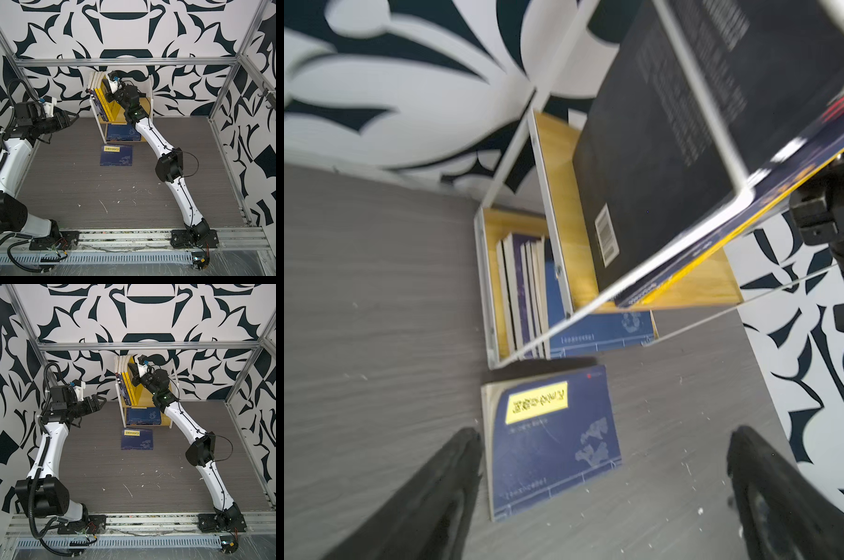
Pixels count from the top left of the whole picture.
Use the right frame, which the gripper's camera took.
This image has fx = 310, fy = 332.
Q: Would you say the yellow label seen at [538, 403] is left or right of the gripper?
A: Left
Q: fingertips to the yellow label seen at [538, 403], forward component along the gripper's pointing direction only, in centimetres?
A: 21.6 centimetres
